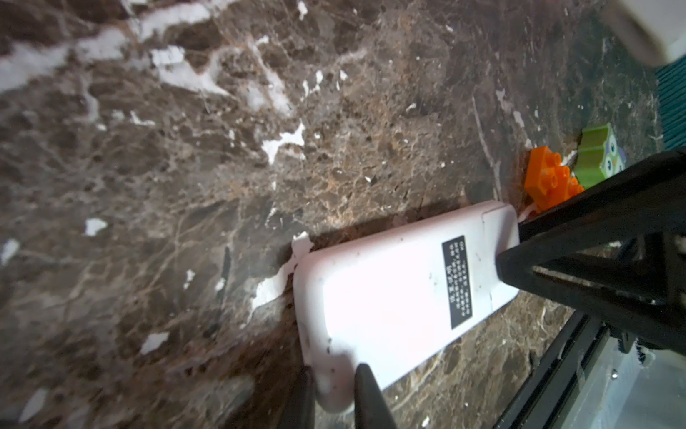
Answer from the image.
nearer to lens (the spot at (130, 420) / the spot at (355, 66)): spot at (130, 420)
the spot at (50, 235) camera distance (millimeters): 67
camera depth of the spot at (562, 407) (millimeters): 222
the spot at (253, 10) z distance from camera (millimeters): 99
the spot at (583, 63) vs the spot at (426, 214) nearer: spot at (426, 214)
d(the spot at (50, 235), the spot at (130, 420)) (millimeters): 51
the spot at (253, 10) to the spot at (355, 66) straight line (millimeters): 45
